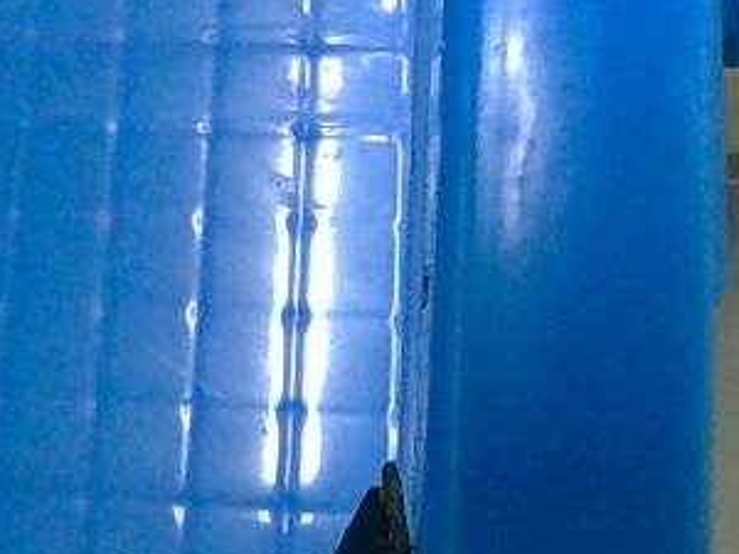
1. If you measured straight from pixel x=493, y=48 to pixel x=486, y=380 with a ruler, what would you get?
2.2 cm
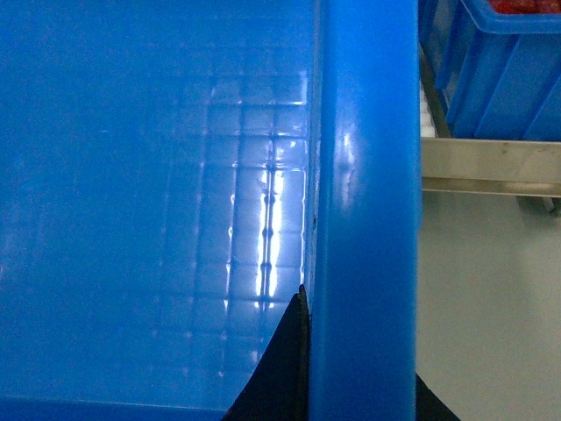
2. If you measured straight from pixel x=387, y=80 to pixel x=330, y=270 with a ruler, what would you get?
3.7 cm
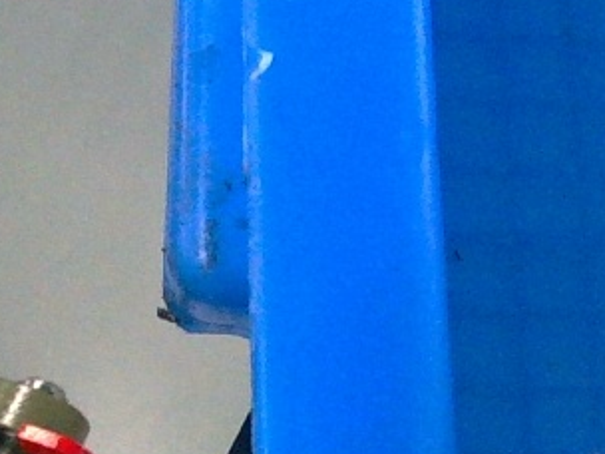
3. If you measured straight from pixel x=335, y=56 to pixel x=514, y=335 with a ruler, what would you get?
17.4 cm
